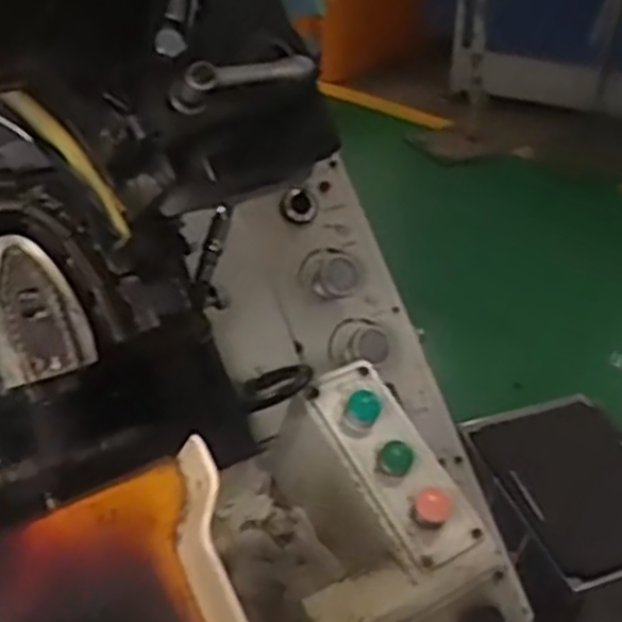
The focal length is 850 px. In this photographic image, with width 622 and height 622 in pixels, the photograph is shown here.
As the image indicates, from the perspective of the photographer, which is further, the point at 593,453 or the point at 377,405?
the point at 593,453

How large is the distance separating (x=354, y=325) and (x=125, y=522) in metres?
0.51

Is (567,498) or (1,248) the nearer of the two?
(1,248)

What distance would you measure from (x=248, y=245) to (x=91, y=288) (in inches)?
18.37

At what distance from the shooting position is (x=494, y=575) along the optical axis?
0.78 m

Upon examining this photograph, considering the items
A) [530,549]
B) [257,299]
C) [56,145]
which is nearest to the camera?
[56,145]

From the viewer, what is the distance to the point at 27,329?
21.32 inches

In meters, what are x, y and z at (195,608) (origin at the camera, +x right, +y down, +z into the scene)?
(-0.091, 0.235, 0.668)

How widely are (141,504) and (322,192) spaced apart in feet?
1.86

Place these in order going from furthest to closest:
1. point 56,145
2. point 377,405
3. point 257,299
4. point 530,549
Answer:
point 530,549, point 257,299, point 377,405, point 56,145

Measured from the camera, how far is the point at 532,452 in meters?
1.28

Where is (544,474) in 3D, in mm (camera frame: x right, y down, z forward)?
(348, 243, 1246)

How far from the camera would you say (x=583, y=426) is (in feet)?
4.33

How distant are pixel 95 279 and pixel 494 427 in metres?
0.89

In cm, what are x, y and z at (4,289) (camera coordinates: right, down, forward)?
(-19.3, -1.3, 53.9)

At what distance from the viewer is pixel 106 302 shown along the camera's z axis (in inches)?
22.21

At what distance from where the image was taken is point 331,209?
3.672ft

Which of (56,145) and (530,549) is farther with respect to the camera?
(530,549)

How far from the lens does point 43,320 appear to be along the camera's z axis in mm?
547

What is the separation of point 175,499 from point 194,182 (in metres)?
0.26

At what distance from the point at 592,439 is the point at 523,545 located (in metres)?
0.21

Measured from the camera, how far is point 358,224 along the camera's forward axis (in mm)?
1125

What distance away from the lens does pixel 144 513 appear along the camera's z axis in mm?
660
